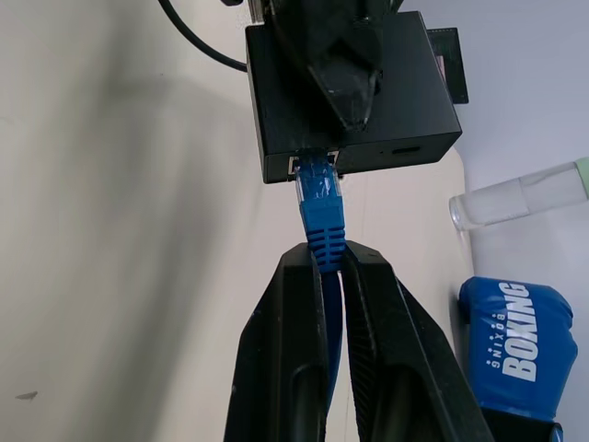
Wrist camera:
Comparing the spot at pixel <377, 63> with the spot at pixel <513, 291>, the nearer to the camera is the spot at pixel <377, 63>.
Seen from the camera, the spot at pixel <397, 131> lies at a depth of 10.3 centimeters.
The estimated depth of the spot at pixel <436, 156> from the camera is 11.8 centimeters.
